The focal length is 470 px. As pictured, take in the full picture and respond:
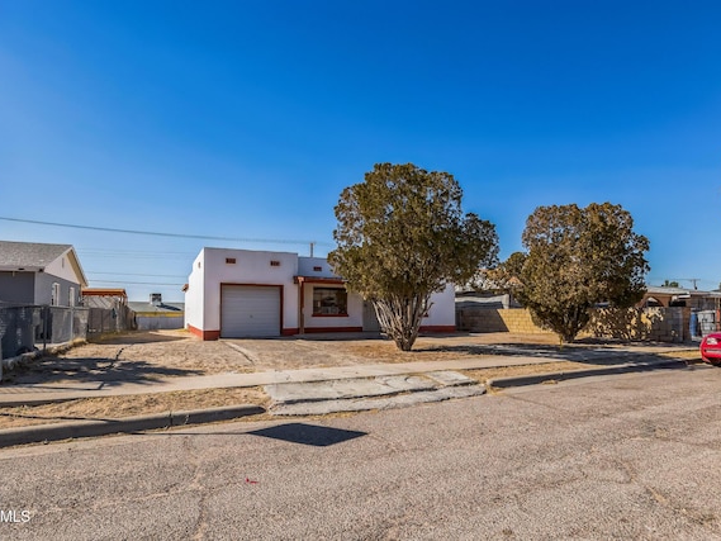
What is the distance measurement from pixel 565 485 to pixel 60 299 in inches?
899

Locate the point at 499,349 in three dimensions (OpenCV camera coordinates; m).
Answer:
(4.32, 2.44, 14.67)

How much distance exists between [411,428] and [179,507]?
3.08 meters

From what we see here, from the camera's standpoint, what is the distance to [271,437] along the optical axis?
5410 millimetres

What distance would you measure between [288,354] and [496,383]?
6.22 meters

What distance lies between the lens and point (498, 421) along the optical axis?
6211mm

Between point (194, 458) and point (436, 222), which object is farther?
point (436, 222)

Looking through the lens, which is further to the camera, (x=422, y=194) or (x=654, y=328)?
(x=654, y=328)

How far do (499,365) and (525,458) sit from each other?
6.40 m

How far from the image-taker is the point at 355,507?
3.50 m

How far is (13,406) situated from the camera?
20.9ft

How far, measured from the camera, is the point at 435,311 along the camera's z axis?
24.1 m

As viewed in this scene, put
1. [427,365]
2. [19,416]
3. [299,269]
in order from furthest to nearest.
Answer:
1. [299,269]
2. [427,365]
3. [19,416]

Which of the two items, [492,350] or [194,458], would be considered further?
[492,350]

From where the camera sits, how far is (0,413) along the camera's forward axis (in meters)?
6.00

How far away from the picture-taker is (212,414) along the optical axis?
6.26 meters

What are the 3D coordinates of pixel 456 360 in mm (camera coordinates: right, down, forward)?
(2404, 2250, 11777)

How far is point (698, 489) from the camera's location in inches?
154

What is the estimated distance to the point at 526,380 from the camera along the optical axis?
9.28 metres

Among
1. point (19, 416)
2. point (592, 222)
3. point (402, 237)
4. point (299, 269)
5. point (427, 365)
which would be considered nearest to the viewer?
point (19, 416)

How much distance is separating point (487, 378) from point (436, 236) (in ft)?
14.5

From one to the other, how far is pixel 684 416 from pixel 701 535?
13.2ft

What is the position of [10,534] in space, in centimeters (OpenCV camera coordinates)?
(-231, 174, 303)
